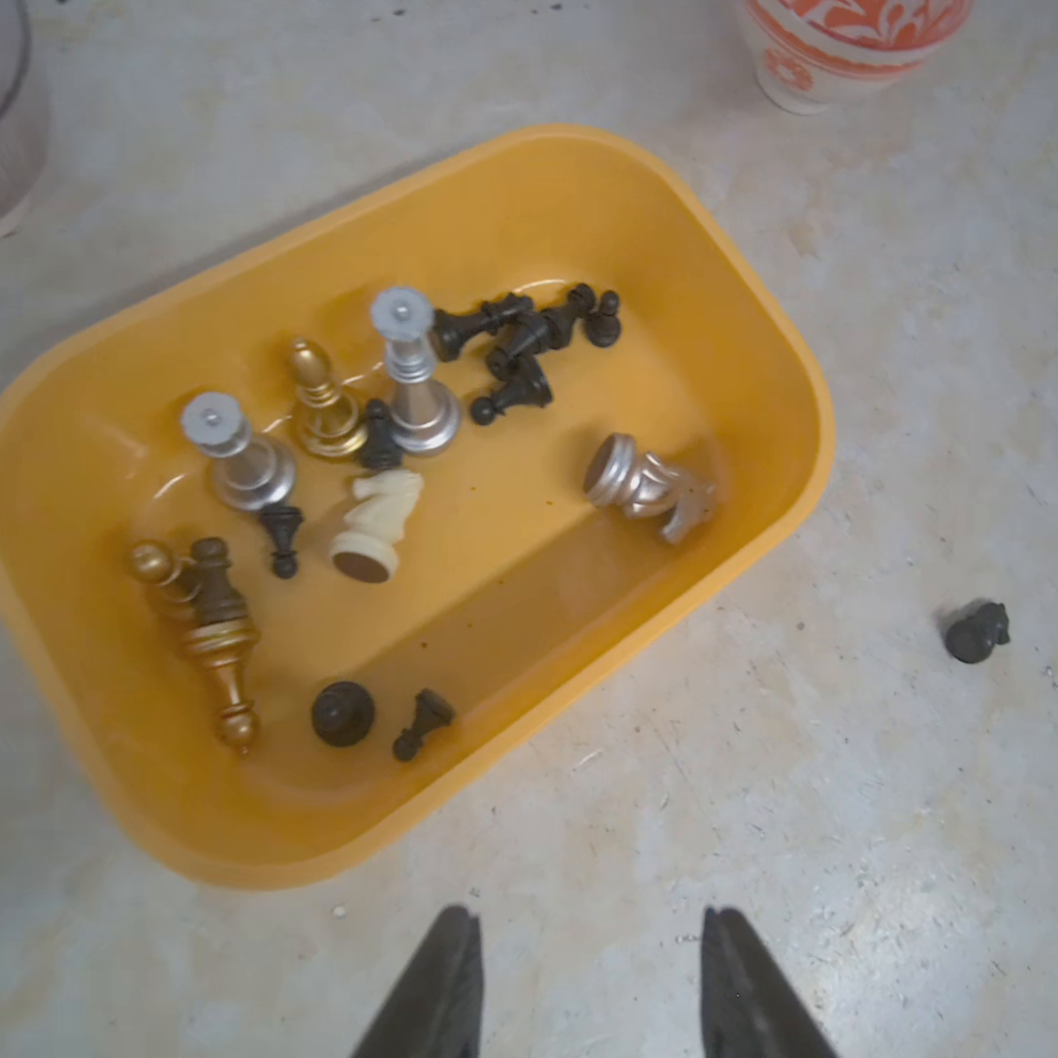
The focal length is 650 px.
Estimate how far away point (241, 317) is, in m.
0.208
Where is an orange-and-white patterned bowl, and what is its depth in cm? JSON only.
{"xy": [845, 12], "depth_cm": 32.6}
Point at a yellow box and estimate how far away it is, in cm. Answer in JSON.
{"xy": [534, 586], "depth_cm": 25.1}
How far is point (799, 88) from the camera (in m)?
0.307
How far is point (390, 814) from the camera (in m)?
0.168
